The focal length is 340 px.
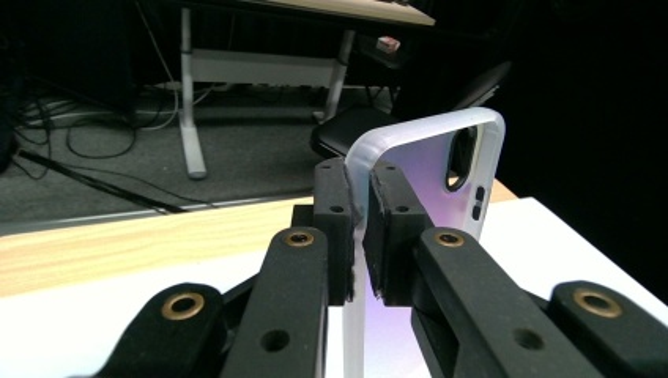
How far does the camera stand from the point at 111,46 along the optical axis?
4.201ft

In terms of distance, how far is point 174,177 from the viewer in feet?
4.602

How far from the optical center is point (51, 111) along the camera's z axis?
150.1 cm

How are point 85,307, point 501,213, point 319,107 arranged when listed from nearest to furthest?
1. point 85,307
2. point 501,213
3. point 319,107

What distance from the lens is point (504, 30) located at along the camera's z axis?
1251 millimetres

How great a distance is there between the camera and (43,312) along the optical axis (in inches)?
12.09

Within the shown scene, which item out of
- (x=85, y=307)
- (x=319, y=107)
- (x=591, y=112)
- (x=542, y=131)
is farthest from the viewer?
(x=319, y=107)

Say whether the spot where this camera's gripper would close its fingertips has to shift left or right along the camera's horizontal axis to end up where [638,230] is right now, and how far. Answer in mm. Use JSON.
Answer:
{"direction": "right", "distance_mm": 832}

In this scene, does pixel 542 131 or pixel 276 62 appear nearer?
pixel 542 131

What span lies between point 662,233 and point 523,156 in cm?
48.0

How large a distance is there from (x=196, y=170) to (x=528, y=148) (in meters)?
1.304

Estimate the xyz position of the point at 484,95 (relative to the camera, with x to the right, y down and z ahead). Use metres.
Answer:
(0.343, -0.213, 0.772)

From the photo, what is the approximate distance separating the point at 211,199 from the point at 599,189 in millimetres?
1333

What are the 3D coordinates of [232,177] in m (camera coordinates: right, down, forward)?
(-0.438, -0.051, 1.486)

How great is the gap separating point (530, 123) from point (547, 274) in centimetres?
95.0

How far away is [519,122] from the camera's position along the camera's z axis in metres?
1.298

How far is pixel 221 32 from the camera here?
1614 millimetres

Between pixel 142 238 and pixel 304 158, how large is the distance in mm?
1345

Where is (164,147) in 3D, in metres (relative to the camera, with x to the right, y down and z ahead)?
(-0.758, -0.187, 1.530)

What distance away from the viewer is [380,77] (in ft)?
7.830

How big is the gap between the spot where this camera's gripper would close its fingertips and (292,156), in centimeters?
161.6

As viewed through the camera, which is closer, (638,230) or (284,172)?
(638,230)

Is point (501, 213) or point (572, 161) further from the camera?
point (572, 161)

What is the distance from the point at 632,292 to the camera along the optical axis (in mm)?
496

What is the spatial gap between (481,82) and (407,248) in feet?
3.129

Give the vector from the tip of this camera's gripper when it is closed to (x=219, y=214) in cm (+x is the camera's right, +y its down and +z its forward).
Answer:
(-16.1, 3.3, 34.3)

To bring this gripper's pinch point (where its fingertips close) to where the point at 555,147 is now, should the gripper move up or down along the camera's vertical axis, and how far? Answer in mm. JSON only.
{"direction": "up", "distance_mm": 145}
